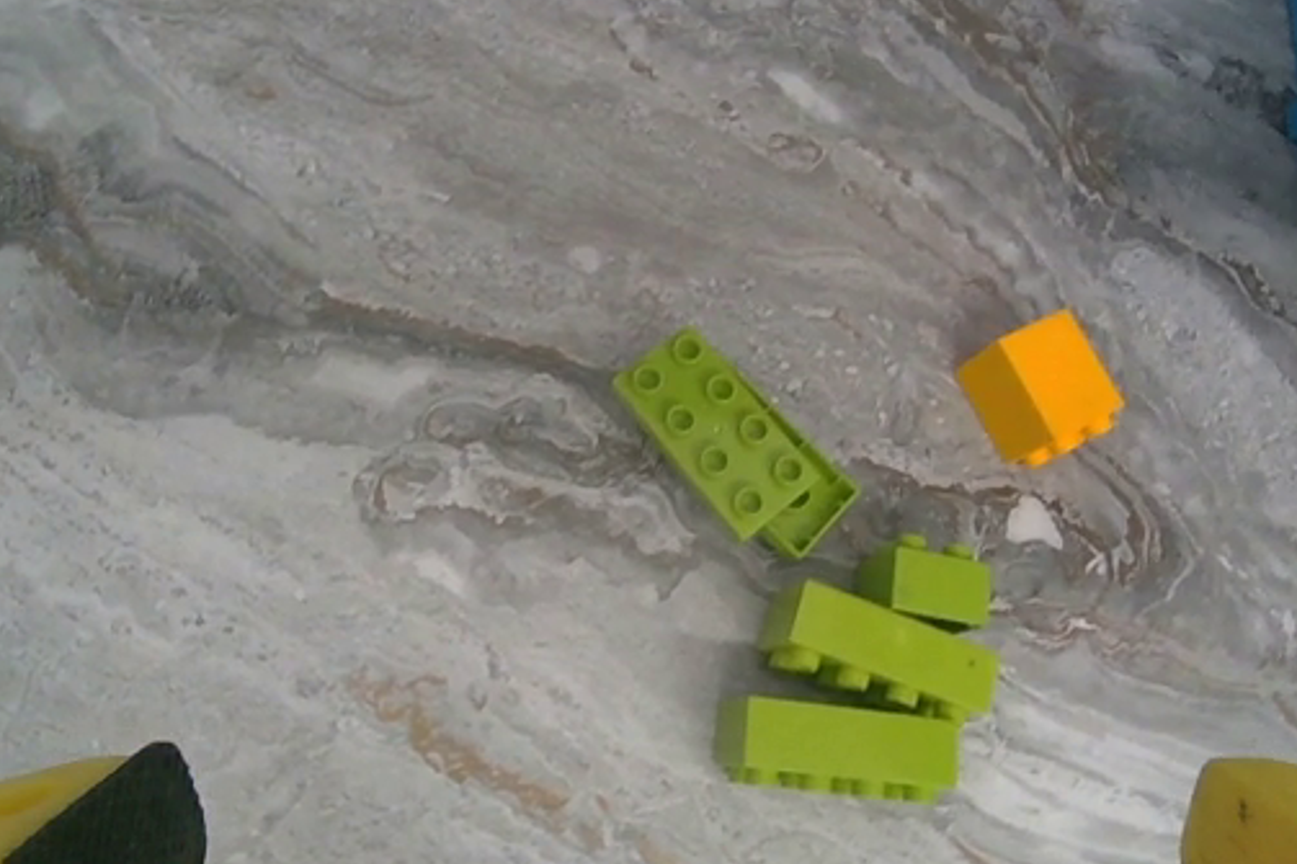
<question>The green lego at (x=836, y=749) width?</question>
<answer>about 1.0 inches</answer>
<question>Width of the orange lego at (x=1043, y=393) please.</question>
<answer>about 1.7 inches</answer>
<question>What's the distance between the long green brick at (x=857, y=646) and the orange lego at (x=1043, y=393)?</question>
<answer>about 4.3 inches</answer>
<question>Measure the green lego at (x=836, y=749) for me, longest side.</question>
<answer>about 2.7 inches</answer>
